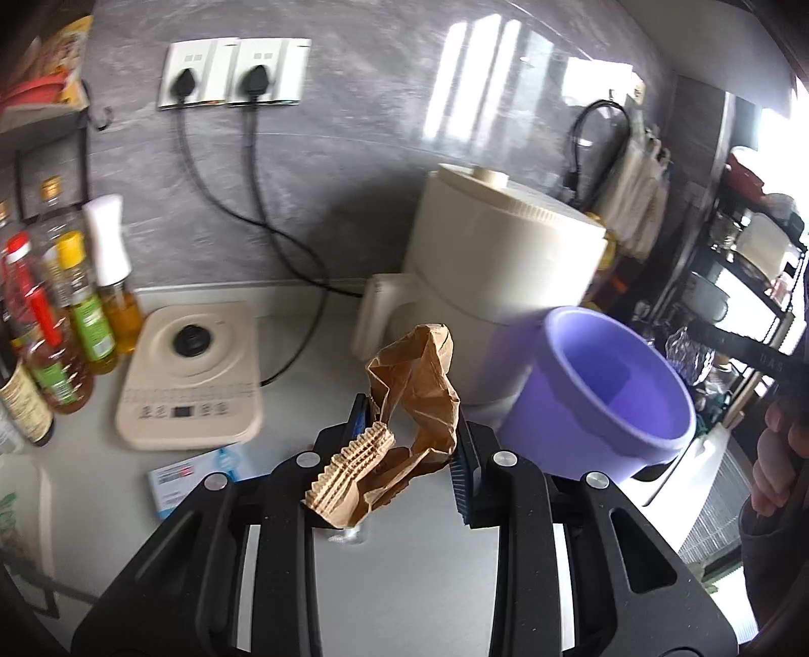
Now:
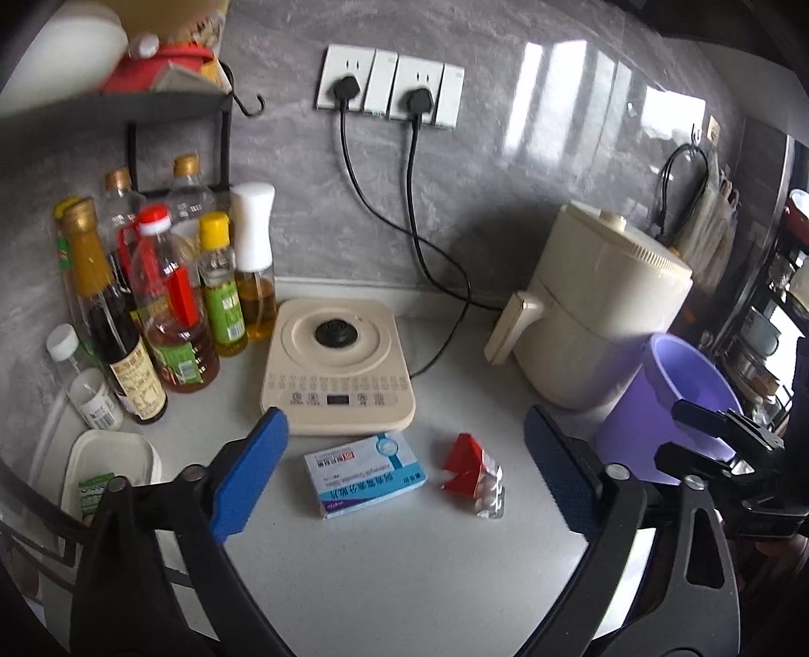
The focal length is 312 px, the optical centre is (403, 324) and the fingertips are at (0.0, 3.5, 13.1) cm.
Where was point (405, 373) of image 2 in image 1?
[255, 378]
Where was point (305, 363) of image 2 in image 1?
[159, 375]
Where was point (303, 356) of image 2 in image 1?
[158, 367]
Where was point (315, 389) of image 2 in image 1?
[164, 401]
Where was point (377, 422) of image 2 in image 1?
[218, 434]
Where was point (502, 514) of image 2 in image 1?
[365, 537]
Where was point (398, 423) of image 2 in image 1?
[241, 434]
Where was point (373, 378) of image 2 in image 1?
[220, 386]
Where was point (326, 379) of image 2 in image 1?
[175, 390]
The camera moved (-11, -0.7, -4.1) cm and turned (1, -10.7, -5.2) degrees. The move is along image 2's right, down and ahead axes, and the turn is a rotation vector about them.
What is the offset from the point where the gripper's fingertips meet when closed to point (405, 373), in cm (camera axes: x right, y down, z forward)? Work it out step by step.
Match in image 1: (255, 378)
Lens distortion: too large to triangulate
Depth by eye ≈ 37.2 cm
Right of the camera = (x - centre x) · depth / focal length = (405 - 403) · 37.2 / 312 = 0.2 cm
Down from the camera = (y - centre y) · depth / focal length = (373 - 324) · 37.2 / 312 = 5.8 cm
Offset = (right, down, depth) - fingertips = (0.2, 5.8, 37.2) - (0.0, 3.5, 13.1) = (0.2, 2.3, 24.1) cm
Would the fingertips close on that exact spot? no
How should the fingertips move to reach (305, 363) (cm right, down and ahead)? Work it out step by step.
Match in image 1: (159, 375)
Lens distortion: too large to triangulate
Depth by eye ≈ 35.5 cm
Right of the camera ≈ -11.6 cm
Down from the camera ≈ 4.7 cm
Offset = (right, down, depth) - fingertips = (-11.6, 4.7, 35.5) - (0.0, 3.5, 13.1) = (-11.6, 1.2, 22.4) cm
Would the fingertips close on that exact spot? no
